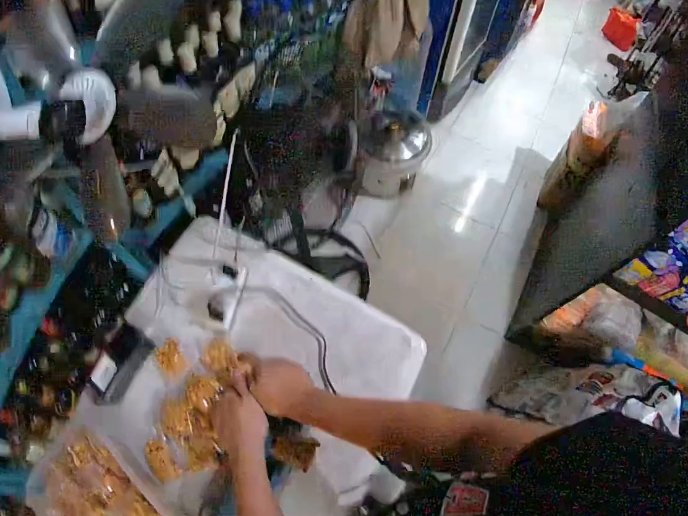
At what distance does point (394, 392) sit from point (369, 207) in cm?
95.3

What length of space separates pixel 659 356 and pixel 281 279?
1167 millimetres

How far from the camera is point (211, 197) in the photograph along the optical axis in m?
0.943

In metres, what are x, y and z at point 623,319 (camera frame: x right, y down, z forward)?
(0.816, 0.204, 0.900)

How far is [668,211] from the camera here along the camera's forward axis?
56.7 centimetres

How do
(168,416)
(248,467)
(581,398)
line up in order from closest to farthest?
1. (248,467)
2. (168,416)
3. (581,398)

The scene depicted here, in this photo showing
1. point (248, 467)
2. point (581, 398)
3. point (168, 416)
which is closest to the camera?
point (248, 467)

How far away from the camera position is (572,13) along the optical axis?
2.403 metres

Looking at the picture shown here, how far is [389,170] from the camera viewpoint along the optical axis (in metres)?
1.390

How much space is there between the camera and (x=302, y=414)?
15.23 inches

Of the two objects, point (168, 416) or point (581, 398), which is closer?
point (168, 416)

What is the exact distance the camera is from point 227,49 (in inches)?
32.43

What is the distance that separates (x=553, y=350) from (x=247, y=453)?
1.010 m

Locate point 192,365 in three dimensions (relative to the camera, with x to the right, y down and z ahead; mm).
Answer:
(-238, 166, 539)

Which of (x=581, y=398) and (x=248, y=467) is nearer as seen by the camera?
(x=248, y=467)

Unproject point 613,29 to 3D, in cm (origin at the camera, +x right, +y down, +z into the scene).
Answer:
(208.5, -184.9, 205.8)

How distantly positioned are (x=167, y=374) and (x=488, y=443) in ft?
1.526

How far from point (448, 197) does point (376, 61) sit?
2.338ft

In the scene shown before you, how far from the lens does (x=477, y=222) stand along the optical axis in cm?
147.8

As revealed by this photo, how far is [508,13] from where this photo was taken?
1.441m

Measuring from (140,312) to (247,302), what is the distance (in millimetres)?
193

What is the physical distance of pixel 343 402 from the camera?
1.195 ft
